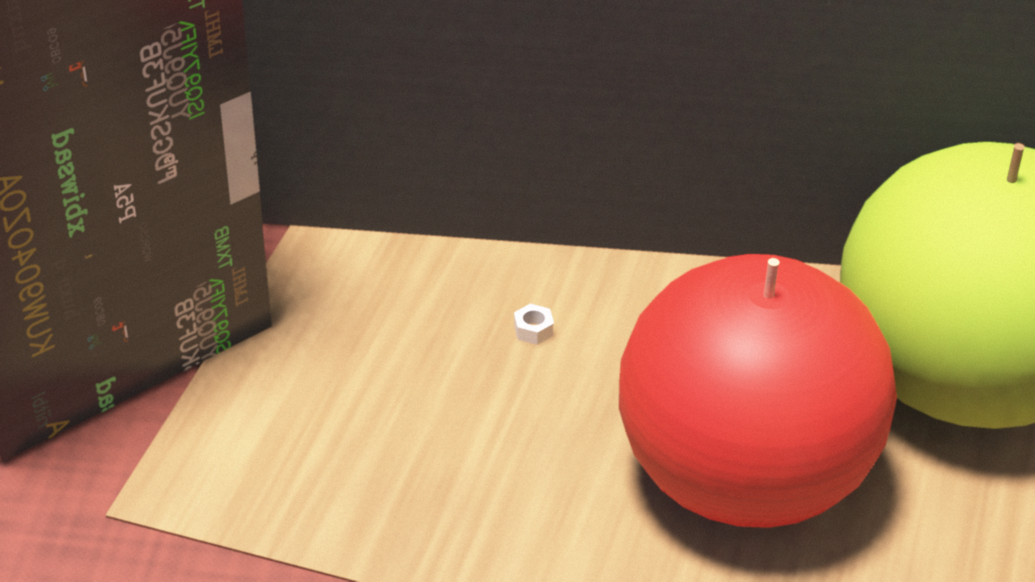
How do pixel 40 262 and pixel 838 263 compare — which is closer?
pixel 40 262

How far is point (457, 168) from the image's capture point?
0.537 m

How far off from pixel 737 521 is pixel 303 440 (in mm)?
114

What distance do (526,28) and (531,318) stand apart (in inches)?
3.10

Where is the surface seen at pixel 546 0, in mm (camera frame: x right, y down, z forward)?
(7, -75, 498)

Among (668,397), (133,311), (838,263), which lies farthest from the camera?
(838,263)

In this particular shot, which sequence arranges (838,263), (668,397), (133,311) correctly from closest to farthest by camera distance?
(668,397), (133,311), (838,263)

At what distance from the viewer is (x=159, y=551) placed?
1.527 feet

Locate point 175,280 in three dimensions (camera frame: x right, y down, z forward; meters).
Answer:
(-0.086, -0.003, 0.489)

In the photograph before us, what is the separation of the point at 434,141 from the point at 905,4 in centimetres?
13.2

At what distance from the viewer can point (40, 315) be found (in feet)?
1.529

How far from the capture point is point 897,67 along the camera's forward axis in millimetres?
501

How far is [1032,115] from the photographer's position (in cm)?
50.7

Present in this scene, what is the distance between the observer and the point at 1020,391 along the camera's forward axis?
465mm

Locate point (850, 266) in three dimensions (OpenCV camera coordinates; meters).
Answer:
(0.083, -0.006, 0.484)

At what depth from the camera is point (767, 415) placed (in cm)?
43.3

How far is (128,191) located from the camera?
463 mm

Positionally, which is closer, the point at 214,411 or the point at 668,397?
the point at 668,397

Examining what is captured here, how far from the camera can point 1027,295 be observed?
454mm

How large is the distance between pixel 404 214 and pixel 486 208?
2.4 cm

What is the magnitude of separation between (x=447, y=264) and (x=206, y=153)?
95 mm

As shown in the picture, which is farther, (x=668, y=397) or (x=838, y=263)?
(x=838, y=263)

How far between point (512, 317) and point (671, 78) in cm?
7.8
